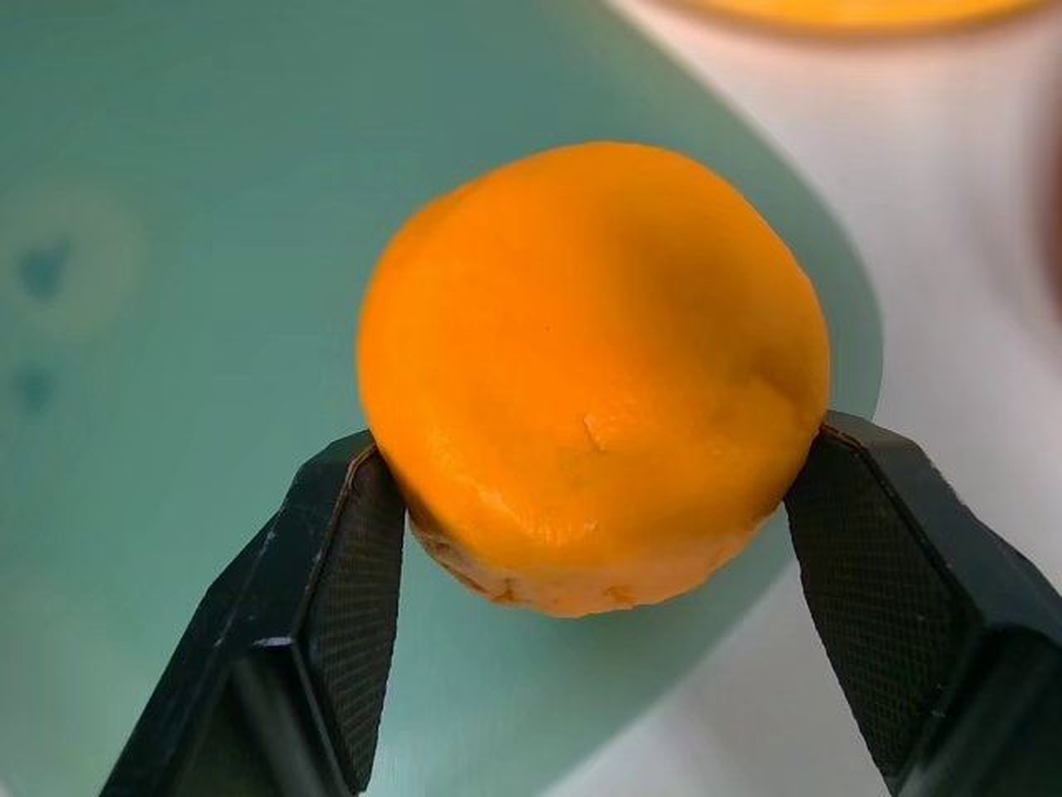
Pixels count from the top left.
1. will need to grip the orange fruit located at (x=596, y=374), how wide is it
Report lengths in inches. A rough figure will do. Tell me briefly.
The orange fruit located at (x=596, y=374) is roughly 2 in across.
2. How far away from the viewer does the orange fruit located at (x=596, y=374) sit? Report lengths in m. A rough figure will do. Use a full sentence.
Seen from the camera, the orange fruit located at (x=596, y=374) lies at a depth of 0.07 m.
